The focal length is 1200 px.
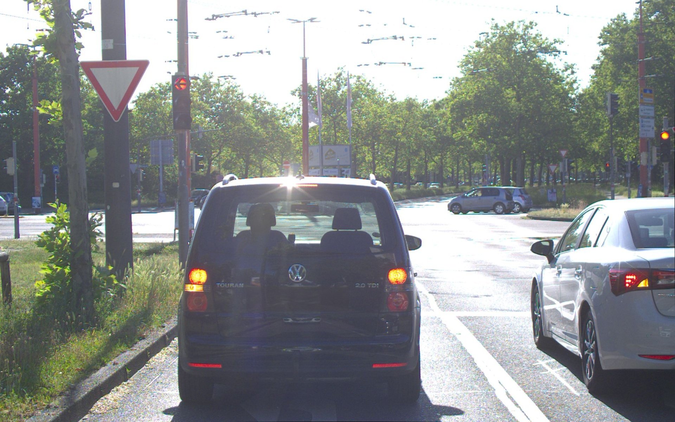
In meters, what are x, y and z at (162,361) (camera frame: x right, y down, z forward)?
(-1.55, 1.37, 10.79)

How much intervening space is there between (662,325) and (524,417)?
1126mm

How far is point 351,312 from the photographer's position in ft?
26.0

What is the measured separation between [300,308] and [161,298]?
5926 mm

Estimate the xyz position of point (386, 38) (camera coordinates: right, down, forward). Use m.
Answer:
(1.29, -4.20, 30.39)

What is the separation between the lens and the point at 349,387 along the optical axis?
322 inches

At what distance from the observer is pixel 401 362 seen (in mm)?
7929

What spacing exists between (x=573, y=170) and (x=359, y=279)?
6838 centimetres

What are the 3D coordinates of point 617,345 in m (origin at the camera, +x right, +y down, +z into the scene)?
(1.99, 0.97, 8.50)

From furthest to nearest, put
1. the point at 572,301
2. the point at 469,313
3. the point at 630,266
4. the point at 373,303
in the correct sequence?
the point at 469,313 → the point at 572,301 → the point at 630,266 → the point at 373,303

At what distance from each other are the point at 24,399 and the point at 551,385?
4066 millimetres

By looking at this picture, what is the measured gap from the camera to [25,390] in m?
7.97

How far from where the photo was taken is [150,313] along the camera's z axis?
13.0 m

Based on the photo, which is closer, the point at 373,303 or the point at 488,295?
the point at 373,303

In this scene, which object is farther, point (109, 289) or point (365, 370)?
point (109, 289)

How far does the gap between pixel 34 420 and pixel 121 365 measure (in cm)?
239

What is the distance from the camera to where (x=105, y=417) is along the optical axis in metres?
8.15

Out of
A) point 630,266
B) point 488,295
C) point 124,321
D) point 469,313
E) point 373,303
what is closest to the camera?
point 373,303

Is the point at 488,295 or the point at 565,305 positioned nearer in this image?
the point at 565,305

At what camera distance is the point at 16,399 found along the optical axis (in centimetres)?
789

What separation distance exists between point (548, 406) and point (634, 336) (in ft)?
2.65

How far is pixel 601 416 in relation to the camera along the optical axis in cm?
826

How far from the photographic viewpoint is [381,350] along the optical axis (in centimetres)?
797
